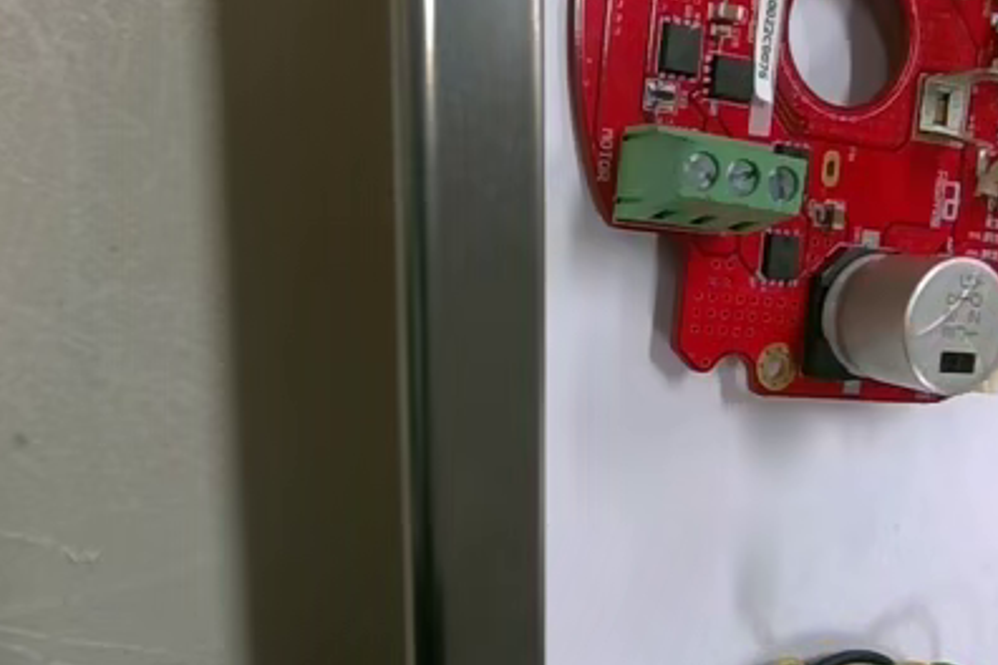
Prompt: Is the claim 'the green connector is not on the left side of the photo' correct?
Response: Yes.

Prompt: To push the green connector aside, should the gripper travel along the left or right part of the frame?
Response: Right.

